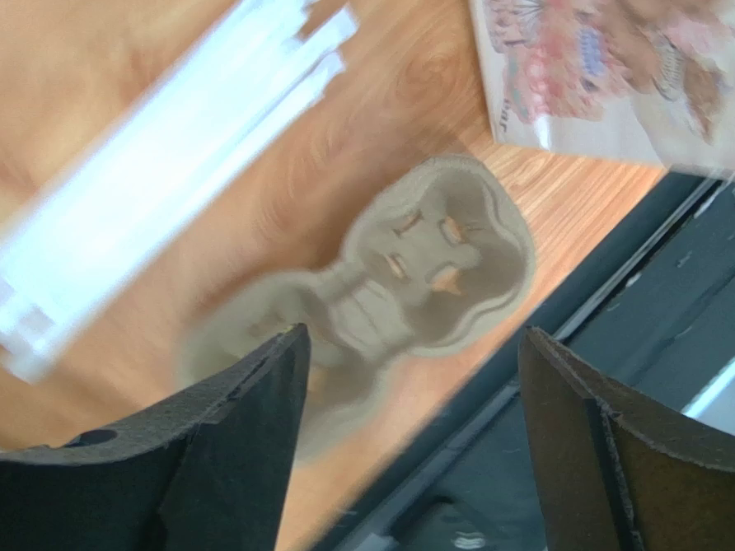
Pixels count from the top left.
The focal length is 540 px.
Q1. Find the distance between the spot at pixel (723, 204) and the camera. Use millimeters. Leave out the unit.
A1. 366

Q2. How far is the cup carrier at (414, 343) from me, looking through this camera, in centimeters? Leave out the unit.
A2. 35.3

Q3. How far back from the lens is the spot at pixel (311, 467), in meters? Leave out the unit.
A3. 0.363

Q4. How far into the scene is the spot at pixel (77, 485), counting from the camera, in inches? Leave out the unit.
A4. 2.0

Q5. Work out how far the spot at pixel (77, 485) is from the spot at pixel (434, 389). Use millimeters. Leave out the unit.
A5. 328

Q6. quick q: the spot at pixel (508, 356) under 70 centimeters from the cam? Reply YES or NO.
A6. YES

